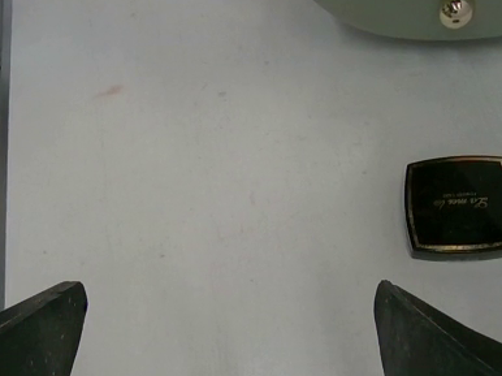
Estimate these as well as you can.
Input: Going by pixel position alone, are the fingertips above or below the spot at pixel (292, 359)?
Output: The fingertips appear above the spot at pixel (292, 359) in the photo.
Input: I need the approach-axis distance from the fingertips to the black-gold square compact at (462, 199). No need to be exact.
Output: Still 6 inches.
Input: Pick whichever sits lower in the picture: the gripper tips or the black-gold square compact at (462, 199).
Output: In the picture, the gripper tips appear lower than the black-gold square compact at (462, 199).
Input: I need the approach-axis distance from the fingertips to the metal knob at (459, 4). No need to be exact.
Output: Still 9 inches.
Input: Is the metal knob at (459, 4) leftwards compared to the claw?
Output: nope
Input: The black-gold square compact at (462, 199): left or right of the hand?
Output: My answer: right.
